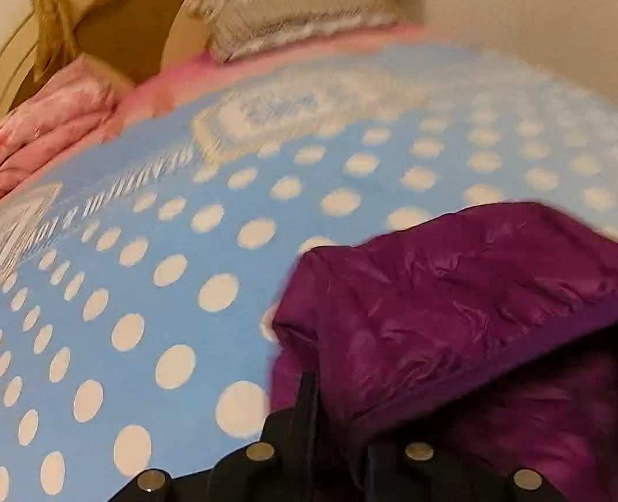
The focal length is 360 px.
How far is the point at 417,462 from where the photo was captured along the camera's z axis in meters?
0.067

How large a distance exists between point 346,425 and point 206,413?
0.379 ft

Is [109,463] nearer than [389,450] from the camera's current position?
No

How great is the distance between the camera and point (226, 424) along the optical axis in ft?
0.543

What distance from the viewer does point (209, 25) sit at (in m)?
0.905

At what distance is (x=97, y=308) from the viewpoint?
10.02 inches

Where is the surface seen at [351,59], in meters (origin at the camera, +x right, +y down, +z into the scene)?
(0.078, -0.391, 0.650)

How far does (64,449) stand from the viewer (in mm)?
165

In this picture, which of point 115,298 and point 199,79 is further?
point 199,79

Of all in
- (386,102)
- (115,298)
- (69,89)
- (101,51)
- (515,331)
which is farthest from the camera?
(101,51)

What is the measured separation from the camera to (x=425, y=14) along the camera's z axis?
1187mm

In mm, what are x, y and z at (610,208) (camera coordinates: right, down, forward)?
(259, -46, 227)

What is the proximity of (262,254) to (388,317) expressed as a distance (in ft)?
0.531

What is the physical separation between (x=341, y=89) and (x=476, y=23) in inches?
49.89

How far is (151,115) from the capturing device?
2.129 feet

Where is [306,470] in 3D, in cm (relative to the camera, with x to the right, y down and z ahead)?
(-0.1, 4.9, 7.0)

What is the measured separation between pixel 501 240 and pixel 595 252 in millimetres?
39

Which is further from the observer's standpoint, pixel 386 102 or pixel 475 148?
pixel 386 102

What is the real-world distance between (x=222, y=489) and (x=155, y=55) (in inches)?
51.29

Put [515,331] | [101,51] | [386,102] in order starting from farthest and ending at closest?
1. [101,51]
2. [386,102]
3. [515,331]

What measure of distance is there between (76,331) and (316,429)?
0.813ft

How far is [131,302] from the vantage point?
24.9cm

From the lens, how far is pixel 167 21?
0.951 meters
